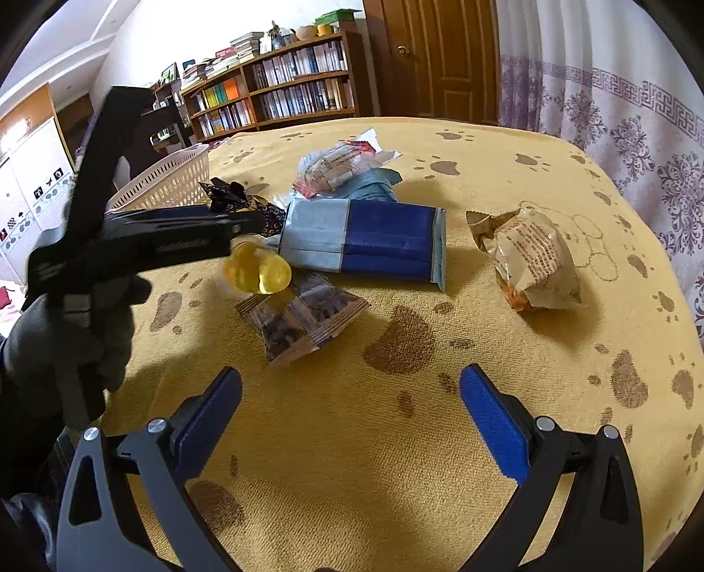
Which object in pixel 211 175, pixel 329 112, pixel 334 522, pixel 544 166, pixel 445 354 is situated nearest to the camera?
pixel 334 522

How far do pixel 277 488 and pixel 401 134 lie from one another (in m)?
0.47

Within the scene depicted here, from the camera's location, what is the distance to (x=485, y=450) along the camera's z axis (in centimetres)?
10.1

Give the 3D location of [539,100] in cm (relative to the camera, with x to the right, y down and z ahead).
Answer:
(80.3, -80.1, 71.4)

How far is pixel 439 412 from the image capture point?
0.393ft

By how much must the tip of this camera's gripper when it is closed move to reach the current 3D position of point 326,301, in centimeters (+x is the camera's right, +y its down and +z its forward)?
(-1.5, -3.0, 2.7)

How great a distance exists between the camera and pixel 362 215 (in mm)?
176

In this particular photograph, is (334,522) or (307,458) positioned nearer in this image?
(334,522)

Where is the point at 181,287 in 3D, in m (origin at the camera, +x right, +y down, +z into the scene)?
(-0.157, -0.002, 0.218)

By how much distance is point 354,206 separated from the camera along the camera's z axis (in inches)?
6.99

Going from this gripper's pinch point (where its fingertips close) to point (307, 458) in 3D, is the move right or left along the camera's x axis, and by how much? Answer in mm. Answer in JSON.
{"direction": "left", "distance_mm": 22}

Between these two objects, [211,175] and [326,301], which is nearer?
[326,301]

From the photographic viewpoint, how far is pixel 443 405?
0.400 feet

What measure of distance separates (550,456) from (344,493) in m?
0.09

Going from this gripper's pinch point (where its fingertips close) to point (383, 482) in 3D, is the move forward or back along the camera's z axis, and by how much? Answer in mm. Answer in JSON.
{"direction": "back", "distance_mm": 28}

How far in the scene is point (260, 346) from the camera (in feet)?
0.54

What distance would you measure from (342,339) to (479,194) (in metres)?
0.20

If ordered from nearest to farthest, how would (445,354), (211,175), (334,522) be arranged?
(334,522)
(445,354)
(211,175)

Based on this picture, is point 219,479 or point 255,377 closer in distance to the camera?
point 219,479

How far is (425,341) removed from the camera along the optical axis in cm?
14.8

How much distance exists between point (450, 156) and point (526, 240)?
23.4 cm

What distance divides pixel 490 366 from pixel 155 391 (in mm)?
220

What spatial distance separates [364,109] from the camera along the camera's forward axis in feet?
4.56

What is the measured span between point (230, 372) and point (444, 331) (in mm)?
116

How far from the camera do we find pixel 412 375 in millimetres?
136

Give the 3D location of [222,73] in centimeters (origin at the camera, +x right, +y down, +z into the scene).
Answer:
(-93.1, -158.9, 133.5)

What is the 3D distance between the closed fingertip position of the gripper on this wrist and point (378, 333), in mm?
34
